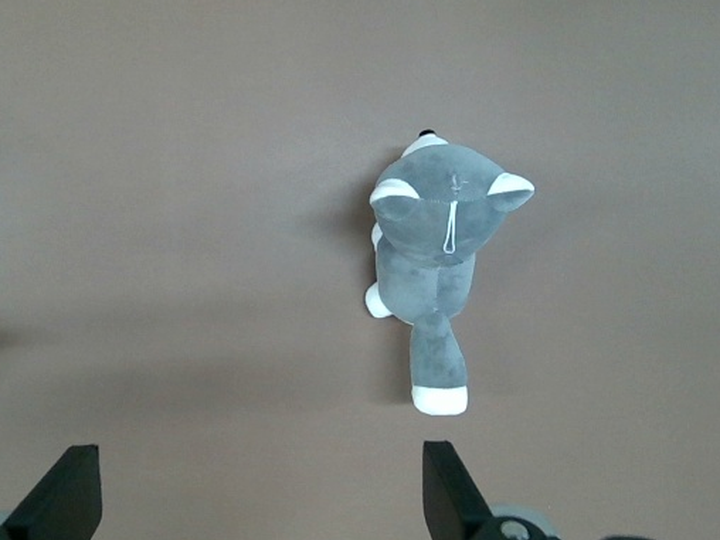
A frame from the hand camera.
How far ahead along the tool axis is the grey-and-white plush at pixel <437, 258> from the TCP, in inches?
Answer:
13.1 in.
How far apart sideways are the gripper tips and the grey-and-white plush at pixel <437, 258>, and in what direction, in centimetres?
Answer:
13.9 cm right.
